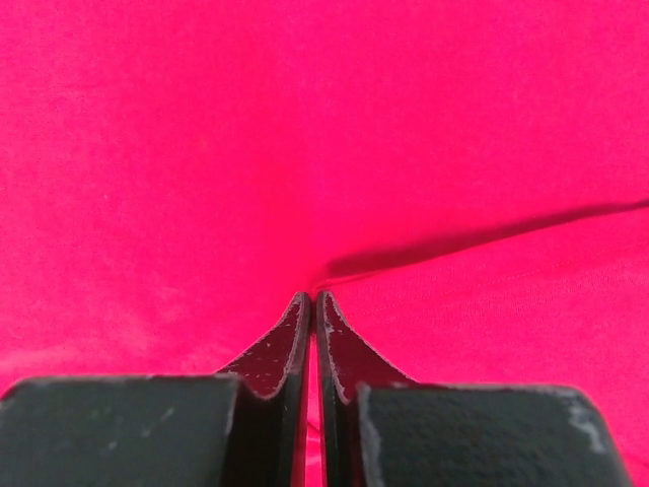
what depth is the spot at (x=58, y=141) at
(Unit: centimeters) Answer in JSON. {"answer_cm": 15.8}
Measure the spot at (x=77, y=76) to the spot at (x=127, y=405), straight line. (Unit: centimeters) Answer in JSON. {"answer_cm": 16.3}
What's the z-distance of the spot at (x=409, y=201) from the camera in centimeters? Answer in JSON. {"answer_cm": 16.0}
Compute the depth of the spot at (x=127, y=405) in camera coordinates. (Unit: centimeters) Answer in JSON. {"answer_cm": 3.2}
